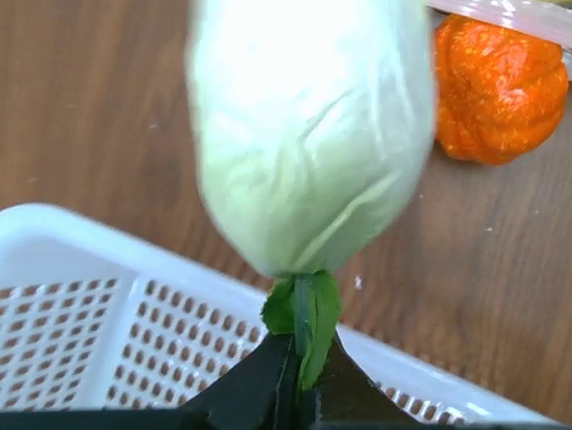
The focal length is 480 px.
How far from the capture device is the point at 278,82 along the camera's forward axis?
0.346ft

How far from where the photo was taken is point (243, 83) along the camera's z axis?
0.354ft

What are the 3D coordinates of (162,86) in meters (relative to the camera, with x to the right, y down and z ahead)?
(-0.079, -0.083, 0.322)

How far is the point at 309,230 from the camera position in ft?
0.348

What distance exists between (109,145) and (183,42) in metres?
0.084

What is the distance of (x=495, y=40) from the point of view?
206mm

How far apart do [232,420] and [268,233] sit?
0.155 ft

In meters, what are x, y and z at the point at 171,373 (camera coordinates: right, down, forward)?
(-0.076, 0.106, 0.321)

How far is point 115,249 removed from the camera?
217mm

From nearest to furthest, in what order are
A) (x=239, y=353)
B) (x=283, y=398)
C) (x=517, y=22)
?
(x=283, y=398)
(x=517, y=22)
(x=239, y=353)

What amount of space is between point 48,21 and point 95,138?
8.3 cm

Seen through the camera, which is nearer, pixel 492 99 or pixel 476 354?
pixel 492 99

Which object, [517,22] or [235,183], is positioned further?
[517,22]

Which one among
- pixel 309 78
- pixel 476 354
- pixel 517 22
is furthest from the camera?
pixel 476 354

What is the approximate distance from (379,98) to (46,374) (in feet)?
0.910

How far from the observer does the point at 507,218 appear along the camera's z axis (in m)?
0.280

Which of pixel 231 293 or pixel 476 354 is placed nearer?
pixel 231 293

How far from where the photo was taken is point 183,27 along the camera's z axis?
12.50 inches

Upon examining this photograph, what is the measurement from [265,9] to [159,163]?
0.230 m

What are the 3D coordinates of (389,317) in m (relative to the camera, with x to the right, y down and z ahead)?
(0.066, 0.065, 0.296)

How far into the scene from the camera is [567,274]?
0.274 meters

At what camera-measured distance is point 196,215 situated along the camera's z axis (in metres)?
0.320

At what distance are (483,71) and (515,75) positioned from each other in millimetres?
14
